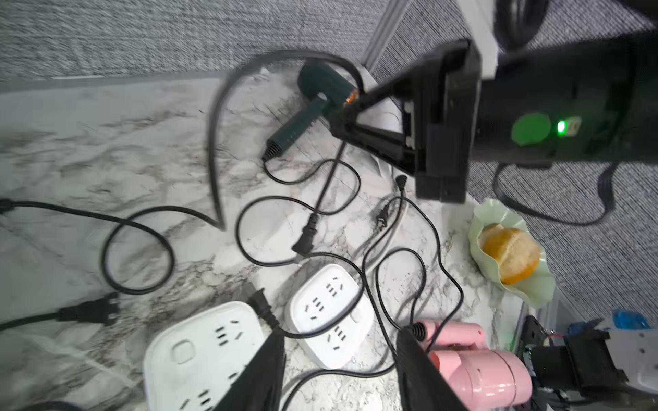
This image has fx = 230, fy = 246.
Query: Tell me how much farther the gripper must advance to line up with the white socket block at [323, 298].
Result: That'd be 5.6 inches.
Query: Tell me how much farther the gripper must advance to line up with the black plug at [302, 247].
Result: That'd be 8.3 inches.
Query: Whether the white socket block at [323, 298] is to the gripper's right. (Y/N)
Result: N
Query: Where does the black plug at [302, 247] sit laterally compared with the fingertips?
Result: It's 1.9 inches left.
